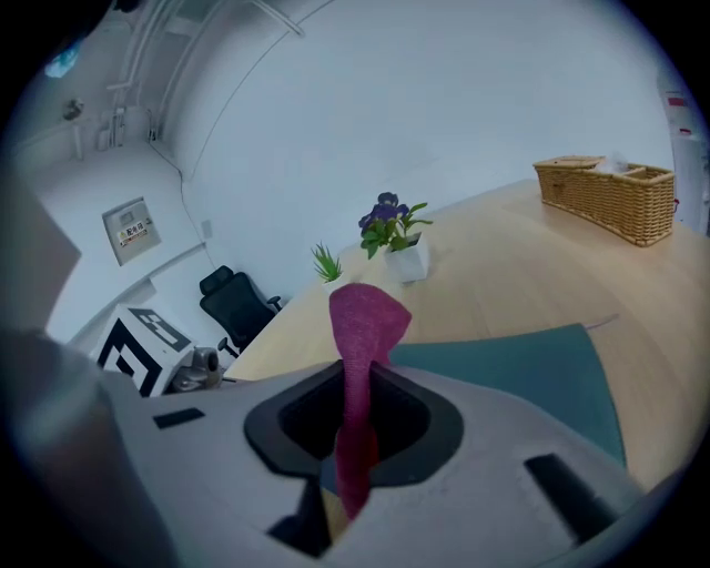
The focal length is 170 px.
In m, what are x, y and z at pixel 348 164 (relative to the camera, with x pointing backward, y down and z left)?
(-0.772, -0.589, 0.038)

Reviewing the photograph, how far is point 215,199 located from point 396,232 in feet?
6.014

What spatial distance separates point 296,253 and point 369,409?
48.94 inches

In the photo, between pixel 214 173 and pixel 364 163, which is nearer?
pixel 364 163

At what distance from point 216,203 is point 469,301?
1959 mm

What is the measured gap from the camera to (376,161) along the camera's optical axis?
72.1 centimetres

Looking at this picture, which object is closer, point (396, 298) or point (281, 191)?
point (396, 298)

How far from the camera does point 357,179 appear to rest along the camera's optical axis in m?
0.799

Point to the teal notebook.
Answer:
(521,372)

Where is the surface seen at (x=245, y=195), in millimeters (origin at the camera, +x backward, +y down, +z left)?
(-1098, -646, 868)

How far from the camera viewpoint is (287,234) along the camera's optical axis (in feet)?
3.776

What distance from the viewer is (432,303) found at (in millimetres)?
225

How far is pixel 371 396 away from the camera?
91mm

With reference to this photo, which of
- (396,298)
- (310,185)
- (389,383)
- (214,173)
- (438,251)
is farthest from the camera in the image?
(214,173)

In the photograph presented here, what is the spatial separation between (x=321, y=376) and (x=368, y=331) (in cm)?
4.1

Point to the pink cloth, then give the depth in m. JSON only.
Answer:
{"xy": [366, 323], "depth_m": 0.108}

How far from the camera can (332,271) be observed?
0.376 m

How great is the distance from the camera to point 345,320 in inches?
4.34

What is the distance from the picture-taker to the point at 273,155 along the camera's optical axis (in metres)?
0.866
